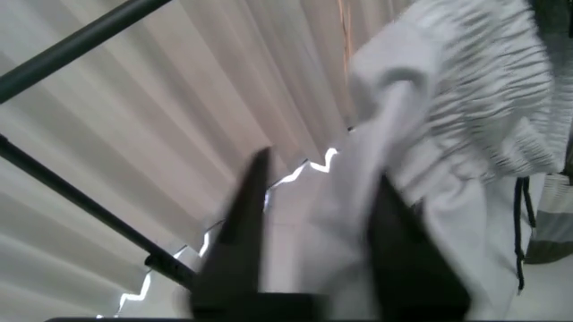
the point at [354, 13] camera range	51.3 in
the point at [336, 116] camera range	58.5 in
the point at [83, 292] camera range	53.3 in
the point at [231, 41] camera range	44.2 in
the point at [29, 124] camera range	38.1 in
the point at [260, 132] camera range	55.4 in
